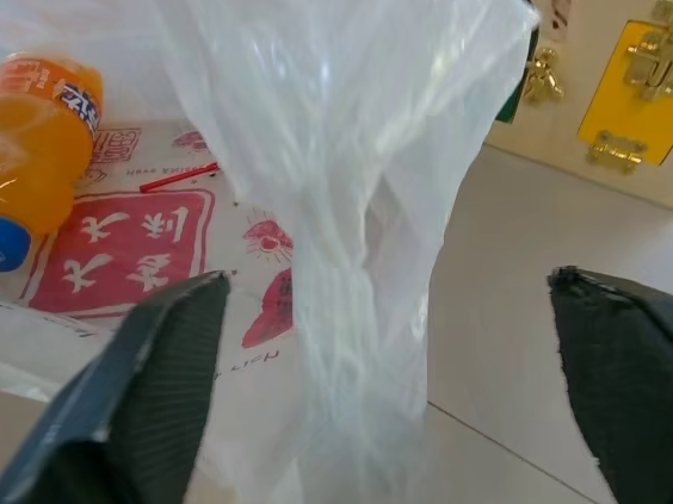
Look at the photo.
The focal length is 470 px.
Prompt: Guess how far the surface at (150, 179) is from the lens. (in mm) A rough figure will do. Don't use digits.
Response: Two hundred eighty-five millimetres

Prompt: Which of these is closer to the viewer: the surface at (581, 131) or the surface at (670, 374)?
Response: The surface at (670, 374)

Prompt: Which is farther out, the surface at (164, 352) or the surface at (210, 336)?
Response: The surface at (210, 336)

